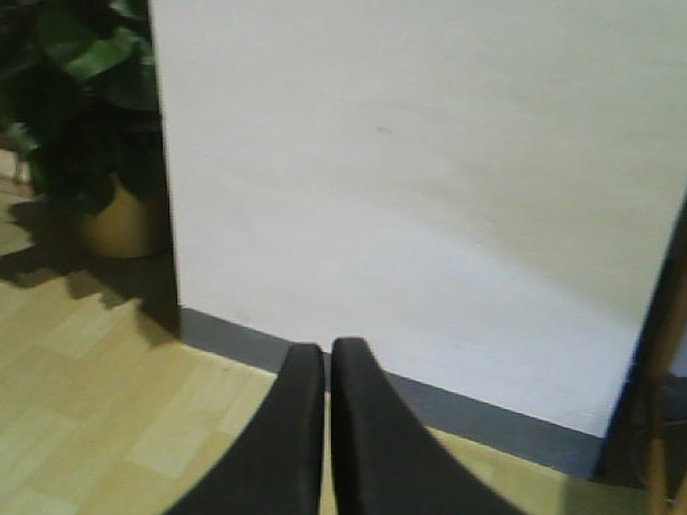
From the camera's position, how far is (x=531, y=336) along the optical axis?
1.19 m

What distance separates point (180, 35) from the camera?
1.14 m

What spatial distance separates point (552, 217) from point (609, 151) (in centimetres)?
13.8

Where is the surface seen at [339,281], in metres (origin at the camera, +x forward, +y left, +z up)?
(1.288, 0.008, -0.047)

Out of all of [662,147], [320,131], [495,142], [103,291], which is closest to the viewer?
[662,147]

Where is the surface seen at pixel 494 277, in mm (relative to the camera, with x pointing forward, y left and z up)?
(1155, -262, -34)

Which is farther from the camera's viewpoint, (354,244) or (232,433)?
(232,433)

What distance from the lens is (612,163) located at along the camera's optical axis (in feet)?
3.23

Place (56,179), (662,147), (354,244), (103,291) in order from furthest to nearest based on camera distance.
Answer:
(103,291)
(56,179)
(354,244)
(662,147)

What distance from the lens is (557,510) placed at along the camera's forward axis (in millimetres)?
1265

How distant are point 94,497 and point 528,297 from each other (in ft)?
2.78

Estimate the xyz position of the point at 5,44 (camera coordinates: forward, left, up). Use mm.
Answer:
(1407, 739, 467)

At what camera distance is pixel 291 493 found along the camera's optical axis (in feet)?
0.24

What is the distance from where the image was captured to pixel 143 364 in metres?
1.49

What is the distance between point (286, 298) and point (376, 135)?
0.43 m

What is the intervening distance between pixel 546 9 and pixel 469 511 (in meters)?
0.95

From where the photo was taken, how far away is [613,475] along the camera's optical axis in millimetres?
1330

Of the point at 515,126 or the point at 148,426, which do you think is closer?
the point at 515,126

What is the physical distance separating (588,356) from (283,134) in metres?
0.66

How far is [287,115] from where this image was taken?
1142mm

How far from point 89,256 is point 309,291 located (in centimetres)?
83.0

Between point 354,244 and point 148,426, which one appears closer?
point 354,244

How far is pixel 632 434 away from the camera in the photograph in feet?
4.54
